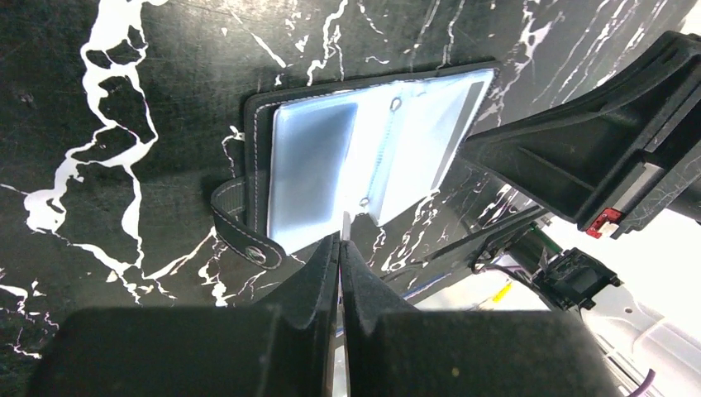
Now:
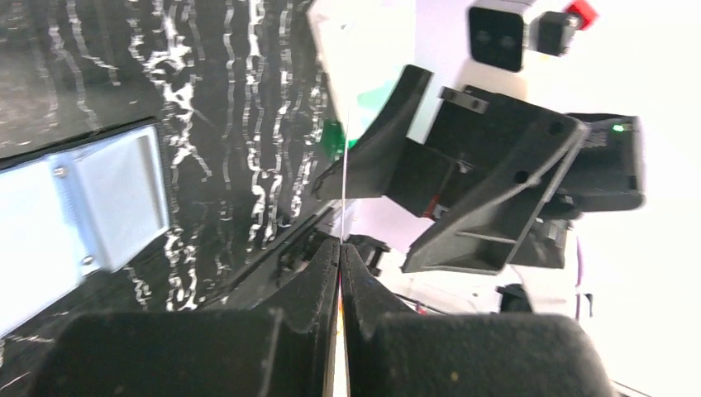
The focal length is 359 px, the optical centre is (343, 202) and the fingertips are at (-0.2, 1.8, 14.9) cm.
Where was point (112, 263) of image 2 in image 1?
[381, 211]
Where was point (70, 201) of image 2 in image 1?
[386, 138]
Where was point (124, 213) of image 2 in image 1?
[416, 164]
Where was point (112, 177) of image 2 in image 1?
[430, 123]
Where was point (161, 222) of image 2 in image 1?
[437, 182]
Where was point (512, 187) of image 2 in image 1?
out of view
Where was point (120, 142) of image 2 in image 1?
[457, 85]
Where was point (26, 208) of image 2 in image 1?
[354, 137]
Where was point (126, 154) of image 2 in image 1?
[455, 100]
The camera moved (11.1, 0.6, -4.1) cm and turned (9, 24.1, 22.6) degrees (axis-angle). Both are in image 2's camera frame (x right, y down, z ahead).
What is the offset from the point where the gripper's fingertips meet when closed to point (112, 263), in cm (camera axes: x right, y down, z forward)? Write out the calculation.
Match in image 1: (381, 211)
Lens distortion: small
Corrected for the turn = (381, 211) rotated by (-9, -24.1, -22.6) degrees = (242, 284)
Shift in x = 242 - 112 = 130 px
Pixels from centre = 242 - 343 = -101 px
Depth = (focal length · move right - pixels from centre · move ahead) / shift = (359 · 11.1 - (-101) · (-4.1)) / 130 = (3984.9 - 414.1) / 130 = 3570.8 / 130 = 27.5 cm
Right of the camera ≈ -18.0 cm
Down from the camera ≈ 4.8 cm
From the fingertips = (right, down, depth) - fingertips = (-18.0, 4.8, 27.5) - (-0.2, 1.8, 14.9) = (-17.8, 3.0, 12.6) cm
Would the fingertips close on that exact spot? no
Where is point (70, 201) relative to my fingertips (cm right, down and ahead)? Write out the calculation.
Match in image 1: (386, 138)
Lens distortion: small
Corrected for the turn = (386, 138) rotated by (-9, -24.1, -22.6) degrees = (217, 211)
Shift in x = 217 - 70 = 147 px
Pixels from centre = 217 - 343 = -126 px
Depth = (focal length · move right - pixels from centre · move ahead) / shift = (359 · 11.1 - (-126) · (-4.1)) / 147 = (3984.9 - 516.6) / 147 = 3468.3 / 147 = 23.6 cm
Right of the camera ≈ -18.3 cm
Down from the camera ≈ 0.0 cm
From the fingertips = (right, down, depth) - fingertips = (-18.3, 0.0, 23.6) - (-0.2, 1.8, 14.9) = (-18.1, -1.8, 8.7) cm
Would the fingertips close on that exact spot? no
